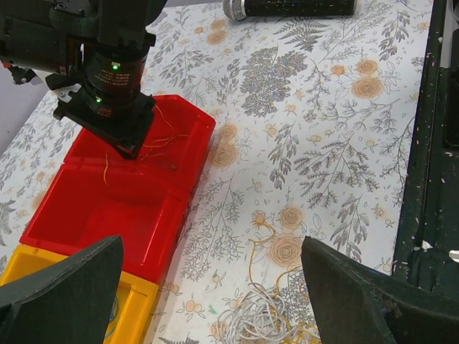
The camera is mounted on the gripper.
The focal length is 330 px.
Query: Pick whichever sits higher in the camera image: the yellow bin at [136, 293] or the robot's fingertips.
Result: The robot's fingertips
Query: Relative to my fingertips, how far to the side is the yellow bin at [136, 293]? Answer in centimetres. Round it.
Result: Left by 9 cm
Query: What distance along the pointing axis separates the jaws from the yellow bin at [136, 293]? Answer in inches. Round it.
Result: Around 3 in
